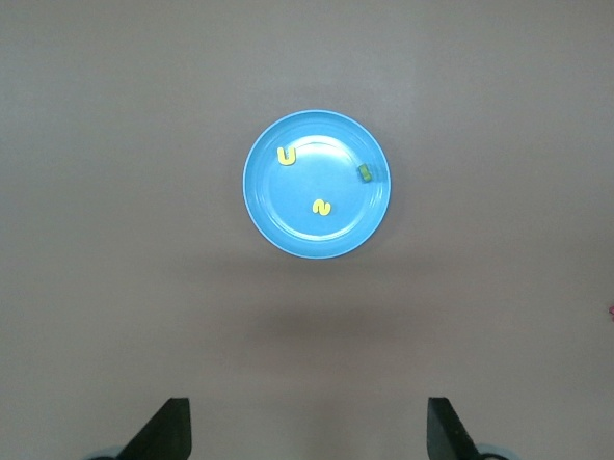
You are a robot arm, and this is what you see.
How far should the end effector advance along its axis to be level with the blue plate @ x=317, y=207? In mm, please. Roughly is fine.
408 mm
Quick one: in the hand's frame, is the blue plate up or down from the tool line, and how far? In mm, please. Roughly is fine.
Up: 92 mm
